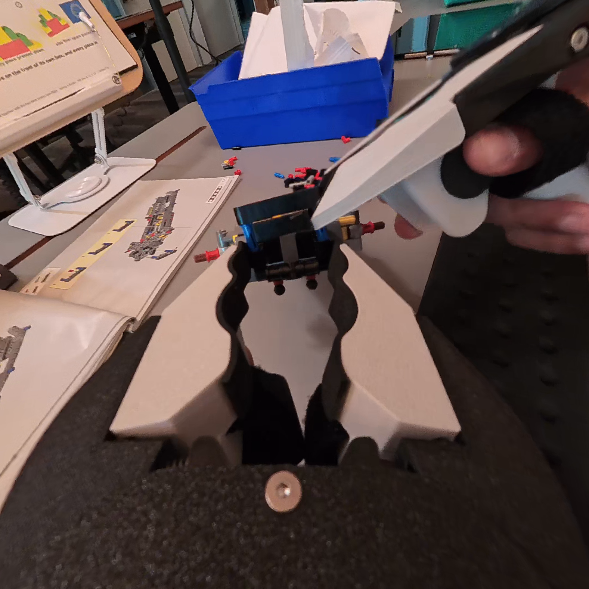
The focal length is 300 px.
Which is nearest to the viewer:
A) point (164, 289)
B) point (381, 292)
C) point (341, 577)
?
point (341, 577)

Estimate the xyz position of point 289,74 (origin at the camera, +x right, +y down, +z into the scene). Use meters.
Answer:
(-0.007, -0.300, 0.394)

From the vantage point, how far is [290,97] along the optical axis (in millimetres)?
419

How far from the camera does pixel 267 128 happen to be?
46.8cm

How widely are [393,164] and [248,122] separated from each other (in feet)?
1.436

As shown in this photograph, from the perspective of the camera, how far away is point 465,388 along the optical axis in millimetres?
74

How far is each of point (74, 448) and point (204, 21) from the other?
19.981 feet

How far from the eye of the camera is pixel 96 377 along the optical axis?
0.241 ft

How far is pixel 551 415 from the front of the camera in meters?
0.164

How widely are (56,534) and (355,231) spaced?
0.141 meters

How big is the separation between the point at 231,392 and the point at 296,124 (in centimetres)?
48.0

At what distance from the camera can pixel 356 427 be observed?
0.072m

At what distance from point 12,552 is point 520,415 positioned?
20.4 cm

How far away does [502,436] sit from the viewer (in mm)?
64

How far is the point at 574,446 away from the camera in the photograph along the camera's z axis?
0.154 meters

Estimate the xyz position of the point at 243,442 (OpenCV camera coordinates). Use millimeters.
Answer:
(-33, 95, 201)

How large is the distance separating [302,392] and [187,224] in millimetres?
272

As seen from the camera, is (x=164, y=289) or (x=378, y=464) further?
(x=164, y=289)

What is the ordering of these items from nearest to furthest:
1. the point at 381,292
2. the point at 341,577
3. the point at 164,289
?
1. the point at 341,577
2. the point at 381,292
3. the point at 164,289

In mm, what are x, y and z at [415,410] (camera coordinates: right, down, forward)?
(27, 25, 68)

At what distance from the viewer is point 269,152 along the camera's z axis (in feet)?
1.570

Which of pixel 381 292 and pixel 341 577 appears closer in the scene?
pixel 341 577

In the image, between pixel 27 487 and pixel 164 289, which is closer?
pixel 27 487
